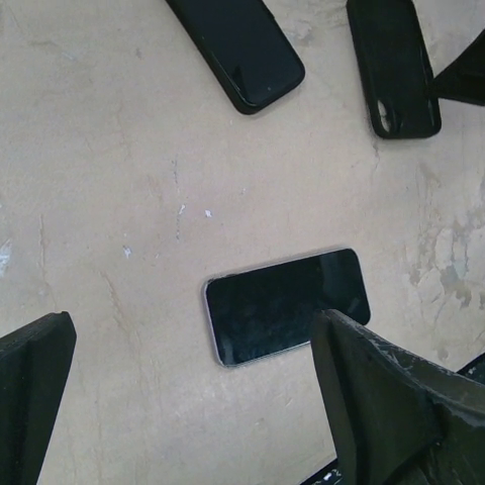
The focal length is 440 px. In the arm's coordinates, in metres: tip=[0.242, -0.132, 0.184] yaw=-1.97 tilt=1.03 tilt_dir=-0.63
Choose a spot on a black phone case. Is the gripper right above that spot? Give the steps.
Black phone case: at (247, 106)
Going straight down, the gripper lands at: (118, 317)
Gap right in the image ≈ 0.095 m
Gap up in the image ≈ 0.170 m
Image right, in the arm's axes = (cos(yaw), sin(yaw)) = (cos(-1.97), sin(-1.97)) = (-0.389, -0.921)
Image up, in the arm's axes = (-sin(yaw), cos(yaw)) = (0.921, -0.389)
Move = gap right × image right + gap up × image up = 0.095 × (-0.389, -0.921) + 0.170 × (0.921, -0.389) = (0.120, -0.154) m
New position = tip + move = (0.242, -0.132) + (0.120, -0.154) = (0.362, -0.286) m
Distance to move = √(0.120² + (-0.154)²) = 0.195 m
Lined up (within 0.02 m)? 0.195 ≥ 0.02, so no
